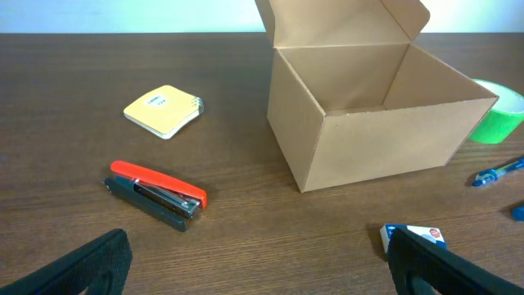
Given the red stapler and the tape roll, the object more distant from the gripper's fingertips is the tape roll.
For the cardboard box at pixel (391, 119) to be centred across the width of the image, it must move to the left.
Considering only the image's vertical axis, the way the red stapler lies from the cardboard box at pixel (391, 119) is down.
